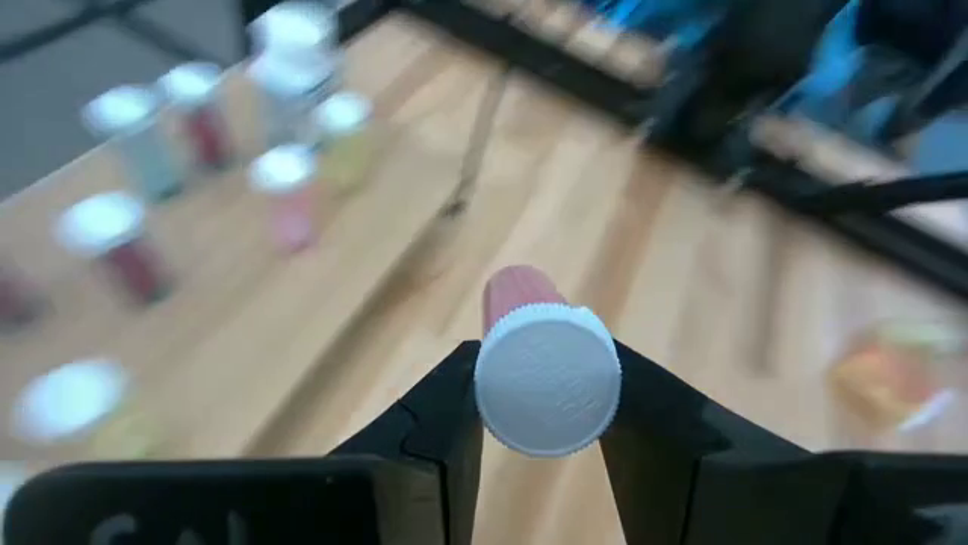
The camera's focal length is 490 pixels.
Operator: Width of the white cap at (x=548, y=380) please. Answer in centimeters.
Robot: 2.4 cm.
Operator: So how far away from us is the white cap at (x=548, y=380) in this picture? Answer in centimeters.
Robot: 8.2 cm.
